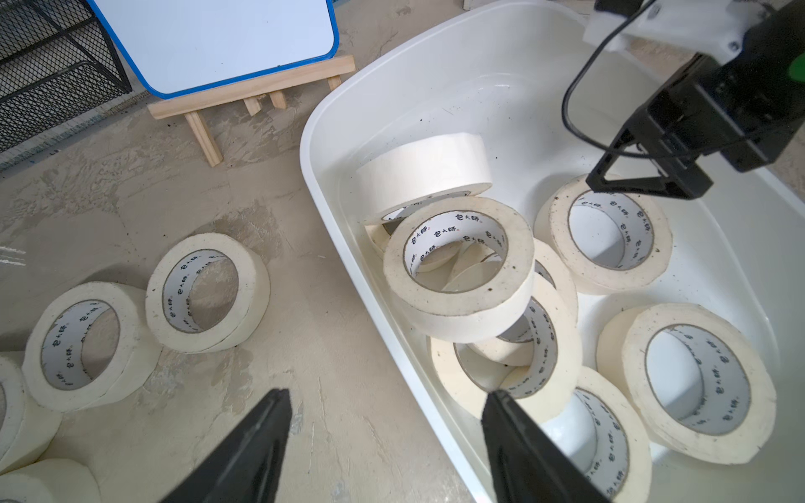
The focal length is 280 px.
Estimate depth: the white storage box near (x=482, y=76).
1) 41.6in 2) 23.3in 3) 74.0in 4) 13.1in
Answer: 4)
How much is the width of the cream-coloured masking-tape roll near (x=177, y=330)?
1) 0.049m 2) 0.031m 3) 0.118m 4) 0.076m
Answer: 3)
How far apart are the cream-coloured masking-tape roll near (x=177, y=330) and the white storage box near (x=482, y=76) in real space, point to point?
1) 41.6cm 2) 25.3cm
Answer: 1)
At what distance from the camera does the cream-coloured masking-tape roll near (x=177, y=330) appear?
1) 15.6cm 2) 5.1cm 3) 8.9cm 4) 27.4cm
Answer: 4)
